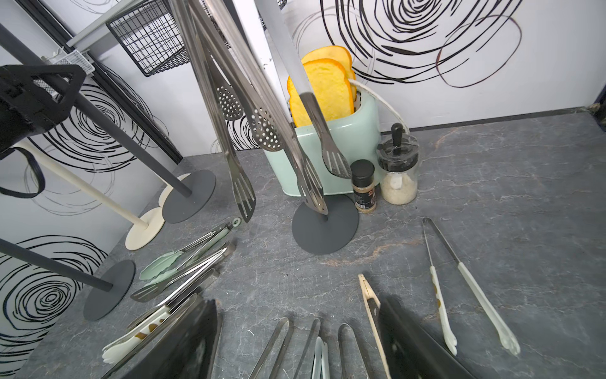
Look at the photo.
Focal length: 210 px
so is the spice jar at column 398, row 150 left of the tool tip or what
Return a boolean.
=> false
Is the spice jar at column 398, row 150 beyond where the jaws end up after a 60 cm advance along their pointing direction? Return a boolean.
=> false
